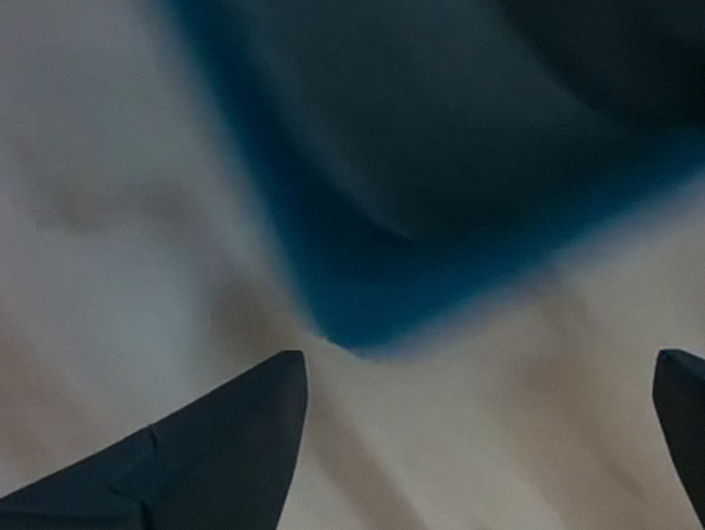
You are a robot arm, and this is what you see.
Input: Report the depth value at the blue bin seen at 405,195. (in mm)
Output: 221 millimeters
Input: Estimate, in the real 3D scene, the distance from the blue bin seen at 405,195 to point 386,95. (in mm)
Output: 37 millimeters
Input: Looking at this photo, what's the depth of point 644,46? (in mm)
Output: 224 millimeters
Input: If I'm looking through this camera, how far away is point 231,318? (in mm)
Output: 219 millimeters
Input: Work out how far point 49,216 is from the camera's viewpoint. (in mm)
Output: 218 millimeters
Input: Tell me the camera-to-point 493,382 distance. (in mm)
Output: 222 millimeters
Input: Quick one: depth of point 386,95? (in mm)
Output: 221 millimeters
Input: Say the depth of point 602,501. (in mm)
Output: 223 millimeters
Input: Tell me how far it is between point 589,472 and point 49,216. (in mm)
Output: 221 millimeters
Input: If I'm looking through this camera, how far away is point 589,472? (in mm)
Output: 223 millimeters
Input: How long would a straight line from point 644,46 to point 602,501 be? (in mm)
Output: 184 millimeters
